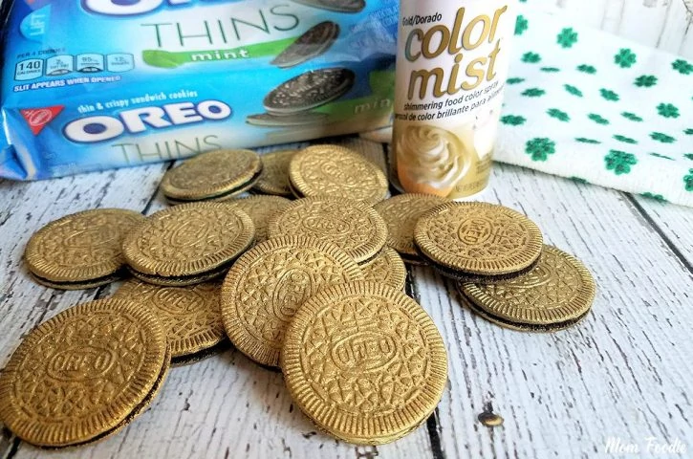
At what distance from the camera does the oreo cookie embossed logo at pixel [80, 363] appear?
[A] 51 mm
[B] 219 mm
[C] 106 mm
B
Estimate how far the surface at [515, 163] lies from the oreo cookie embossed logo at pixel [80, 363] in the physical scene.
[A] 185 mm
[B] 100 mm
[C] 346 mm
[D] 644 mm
A
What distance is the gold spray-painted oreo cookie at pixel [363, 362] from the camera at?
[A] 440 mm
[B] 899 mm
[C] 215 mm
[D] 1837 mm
C
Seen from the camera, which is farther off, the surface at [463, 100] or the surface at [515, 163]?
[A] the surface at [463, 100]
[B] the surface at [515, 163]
B
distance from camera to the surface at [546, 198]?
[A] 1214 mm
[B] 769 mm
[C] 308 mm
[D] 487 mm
C
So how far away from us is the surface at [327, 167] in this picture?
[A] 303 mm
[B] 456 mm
A
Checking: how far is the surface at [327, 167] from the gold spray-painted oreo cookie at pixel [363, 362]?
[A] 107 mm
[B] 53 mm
A
